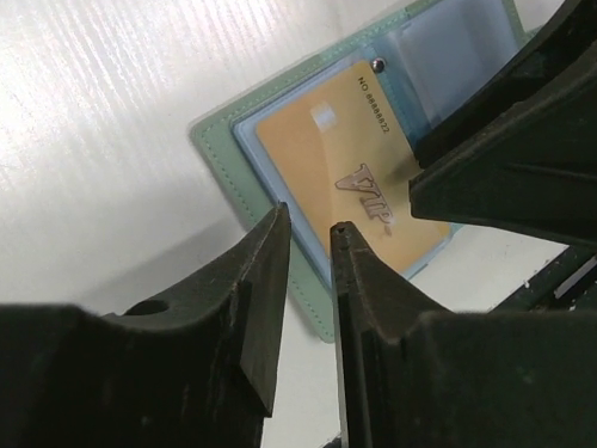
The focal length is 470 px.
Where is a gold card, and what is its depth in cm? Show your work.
Position in the image: (337, 145)
Opposite edges: (308, 92), (410, 265)
Span in pixels = √((410 − 308)² + (265 − 92)²) = 201 px
Real span ≈ 8.5 cm
Distance from the camera = focal length × real span / span in pixels = 470 × 8.5 / 201 = 19.9 cm
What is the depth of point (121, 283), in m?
0.162
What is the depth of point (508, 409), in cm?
2.9
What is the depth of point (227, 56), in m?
0.172
